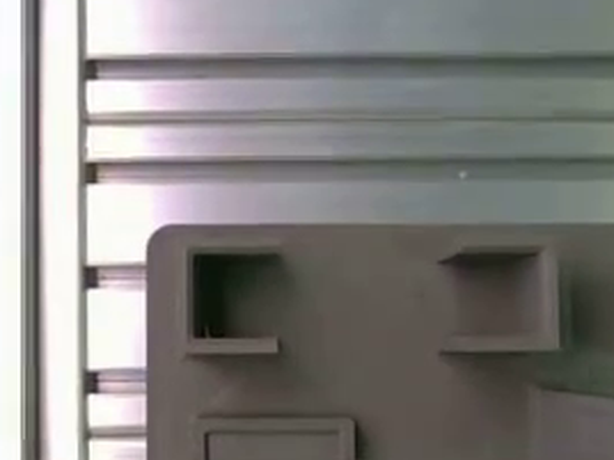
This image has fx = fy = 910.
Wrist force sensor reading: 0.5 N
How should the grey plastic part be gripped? Grip it gently by a raised wall or outer edge, without squeezing hard enough to bend it.
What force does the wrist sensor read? The wrist force sensor reads 0.5 N.
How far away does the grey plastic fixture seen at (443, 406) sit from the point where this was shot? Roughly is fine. Approx. 13 inches
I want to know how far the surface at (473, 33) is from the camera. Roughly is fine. Approx. 14 inches
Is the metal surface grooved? Yes, it has long grooves.
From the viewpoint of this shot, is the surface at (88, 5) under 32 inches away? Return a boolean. True
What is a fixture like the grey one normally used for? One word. Holding
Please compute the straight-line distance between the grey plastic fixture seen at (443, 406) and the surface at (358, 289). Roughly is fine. Approx. 2 inches
